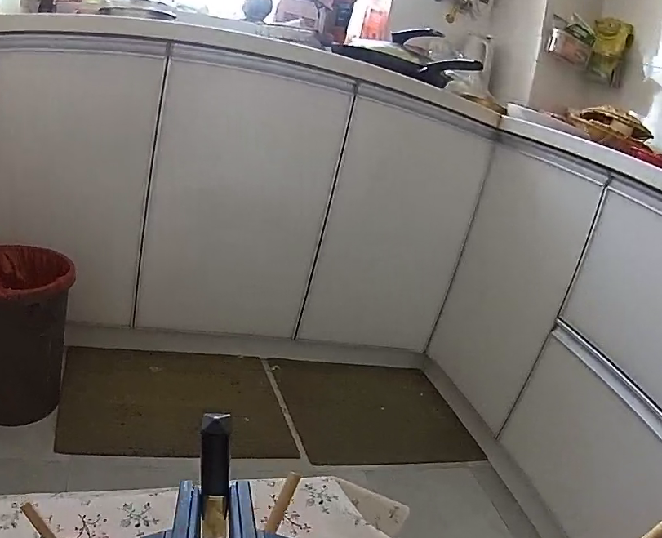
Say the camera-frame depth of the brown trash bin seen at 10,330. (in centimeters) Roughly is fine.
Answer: 73
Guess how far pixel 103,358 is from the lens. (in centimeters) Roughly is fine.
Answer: 109
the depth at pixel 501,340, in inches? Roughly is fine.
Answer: 45
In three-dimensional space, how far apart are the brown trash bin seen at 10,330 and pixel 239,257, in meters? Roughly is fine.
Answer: 0.54
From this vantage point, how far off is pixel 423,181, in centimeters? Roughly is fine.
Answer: 122
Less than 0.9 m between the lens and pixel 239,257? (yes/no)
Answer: no
